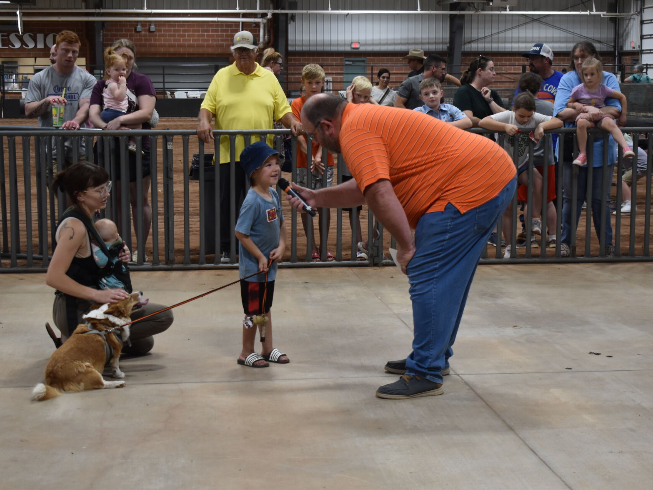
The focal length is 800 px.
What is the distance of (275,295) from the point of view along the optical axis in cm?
591

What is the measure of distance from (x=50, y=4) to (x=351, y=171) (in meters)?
24.2

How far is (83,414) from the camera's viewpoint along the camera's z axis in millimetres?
3506

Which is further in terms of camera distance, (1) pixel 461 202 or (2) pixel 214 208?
(2) pixel 214 208

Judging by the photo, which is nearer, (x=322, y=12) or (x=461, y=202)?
(x=461, y=202)

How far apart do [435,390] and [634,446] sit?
954 mm

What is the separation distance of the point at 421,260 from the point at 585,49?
496 centimetres

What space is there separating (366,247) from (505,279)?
5.02 ft

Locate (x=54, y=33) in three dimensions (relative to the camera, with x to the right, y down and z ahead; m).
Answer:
(-8.64, -6.71, 25.20)

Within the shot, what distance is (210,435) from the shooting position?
3296 mm

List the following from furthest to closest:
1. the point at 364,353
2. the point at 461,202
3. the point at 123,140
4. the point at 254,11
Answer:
the point at 254,11 > the point at 123,140 > the point at 364,353 > the point at 461,202

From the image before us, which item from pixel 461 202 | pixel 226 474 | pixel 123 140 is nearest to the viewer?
pixel 226 474

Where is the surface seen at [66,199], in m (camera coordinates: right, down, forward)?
(-2.18, -0.38, 6.65)

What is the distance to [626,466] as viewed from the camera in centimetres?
300

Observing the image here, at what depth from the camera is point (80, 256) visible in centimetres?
396

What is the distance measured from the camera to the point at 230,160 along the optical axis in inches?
259

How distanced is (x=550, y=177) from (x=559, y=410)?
4.17 meters

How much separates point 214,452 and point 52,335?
1.36m

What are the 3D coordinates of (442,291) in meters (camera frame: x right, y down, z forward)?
(0.54, 0.21, 3.67)

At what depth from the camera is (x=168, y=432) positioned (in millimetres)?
3317

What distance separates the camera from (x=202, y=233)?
22.2ft

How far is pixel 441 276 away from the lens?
12.0 feet

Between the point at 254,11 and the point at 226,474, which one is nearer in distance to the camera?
the point at 226,474
